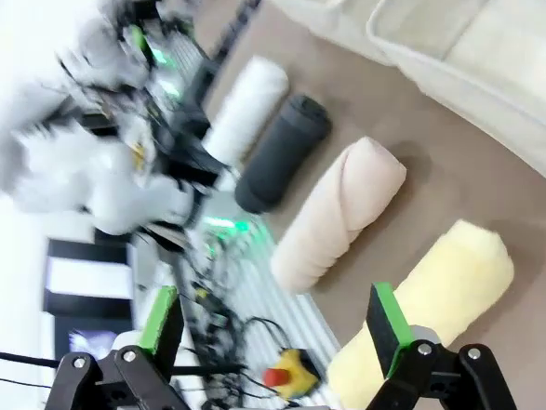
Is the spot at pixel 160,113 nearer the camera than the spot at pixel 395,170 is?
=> Nope
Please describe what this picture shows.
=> Several rolled cloths in different colours lie in a row on a brown surface, with robotic equipment and cables to the left and black and green gripper fingers at the bottom.
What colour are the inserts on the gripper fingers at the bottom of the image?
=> Bright green.
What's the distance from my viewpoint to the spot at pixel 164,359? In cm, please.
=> 10.3
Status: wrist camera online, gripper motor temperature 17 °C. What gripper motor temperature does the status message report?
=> The reported gripper motor temperature is 17 °C.
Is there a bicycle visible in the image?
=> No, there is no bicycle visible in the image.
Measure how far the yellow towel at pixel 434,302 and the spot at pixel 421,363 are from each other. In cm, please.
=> 19.0
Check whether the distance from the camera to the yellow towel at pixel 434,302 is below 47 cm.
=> Yep
